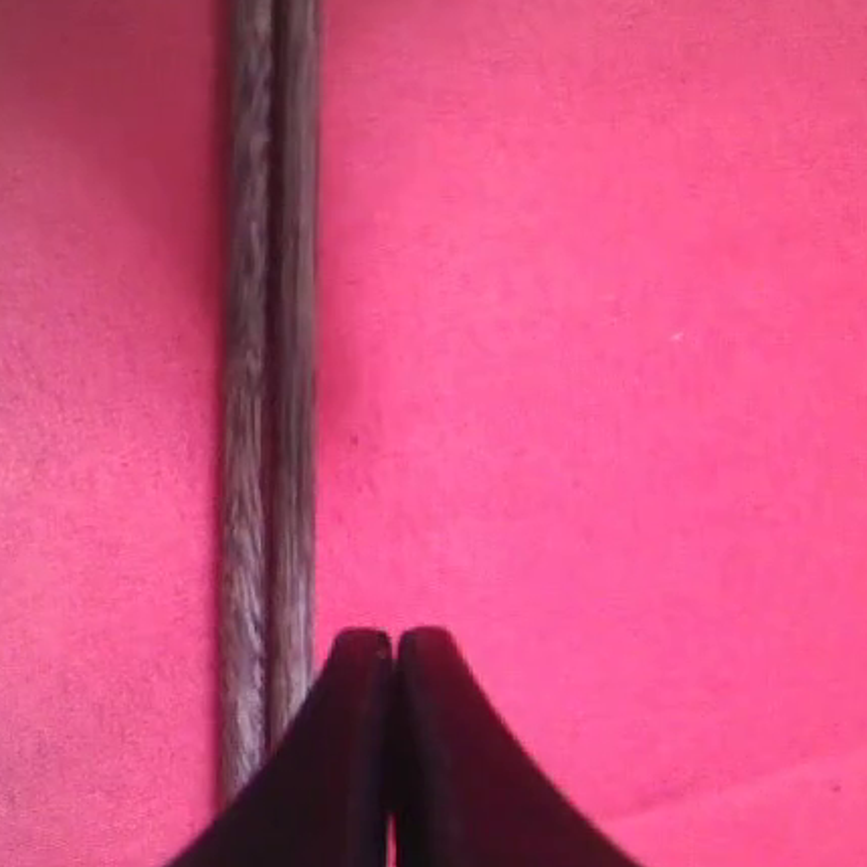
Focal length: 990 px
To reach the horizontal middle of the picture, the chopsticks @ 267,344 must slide right.
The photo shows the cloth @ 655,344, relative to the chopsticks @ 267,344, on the right.
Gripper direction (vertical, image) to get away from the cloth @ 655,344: down.
